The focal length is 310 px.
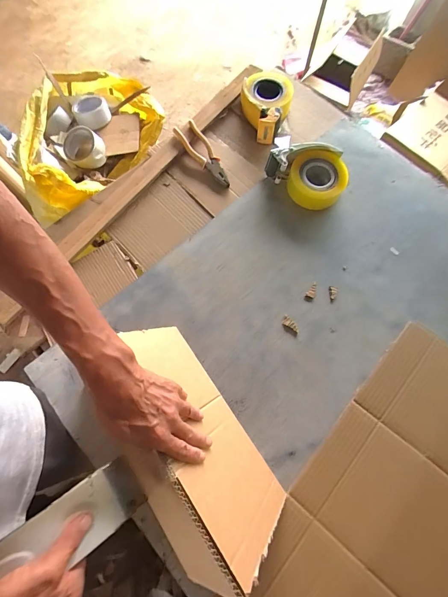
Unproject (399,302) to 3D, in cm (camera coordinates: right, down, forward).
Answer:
(35.0, 0.7, 61.5)

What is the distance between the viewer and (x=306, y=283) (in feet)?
2.067

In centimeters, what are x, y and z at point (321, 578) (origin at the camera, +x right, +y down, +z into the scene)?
(14.9, 43.0, 47.5)

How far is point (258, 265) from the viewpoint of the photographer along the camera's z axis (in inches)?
25.15

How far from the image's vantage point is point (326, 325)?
611mm

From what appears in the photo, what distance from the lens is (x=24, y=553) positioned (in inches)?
12.64

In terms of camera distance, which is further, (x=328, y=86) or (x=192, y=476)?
(x=328, y=86)

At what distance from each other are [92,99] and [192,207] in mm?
451

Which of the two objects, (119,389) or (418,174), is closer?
(119,389)

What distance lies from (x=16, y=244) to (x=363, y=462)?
0.589m

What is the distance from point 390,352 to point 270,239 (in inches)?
12.70

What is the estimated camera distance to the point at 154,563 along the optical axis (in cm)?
108.7

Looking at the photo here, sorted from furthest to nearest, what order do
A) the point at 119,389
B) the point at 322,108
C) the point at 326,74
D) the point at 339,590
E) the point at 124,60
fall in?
the point at 124,60
the point at 326,74
the point at 322,108
the point at 339,590
the point at 119,389

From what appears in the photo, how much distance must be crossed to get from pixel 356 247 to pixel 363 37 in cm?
162.1

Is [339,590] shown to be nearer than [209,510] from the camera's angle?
No

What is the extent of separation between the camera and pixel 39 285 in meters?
0.307

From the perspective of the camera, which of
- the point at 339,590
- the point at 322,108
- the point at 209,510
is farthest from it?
the point at 322,108

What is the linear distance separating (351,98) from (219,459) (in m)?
1.511

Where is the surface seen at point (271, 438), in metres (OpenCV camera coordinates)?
(0.084, 0.247, 0.545)

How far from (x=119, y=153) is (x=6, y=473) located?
0.712 m

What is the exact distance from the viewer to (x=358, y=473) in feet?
1.700

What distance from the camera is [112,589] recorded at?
1051 mm

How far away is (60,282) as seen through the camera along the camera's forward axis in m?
0.320
